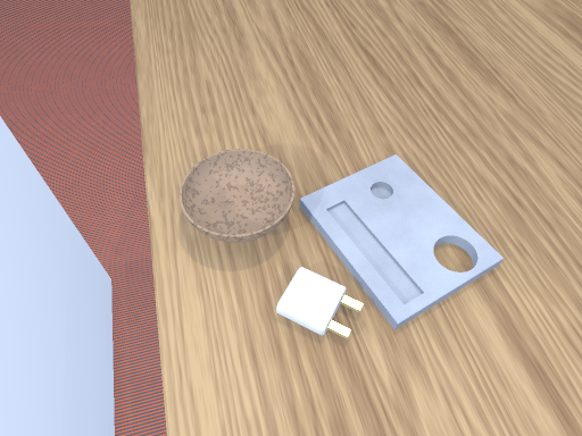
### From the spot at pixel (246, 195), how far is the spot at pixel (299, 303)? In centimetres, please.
11.5

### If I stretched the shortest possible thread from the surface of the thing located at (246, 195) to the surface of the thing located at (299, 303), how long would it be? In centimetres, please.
3.5

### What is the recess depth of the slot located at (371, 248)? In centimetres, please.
0.4

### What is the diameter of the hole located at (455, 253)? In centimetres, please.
3.3

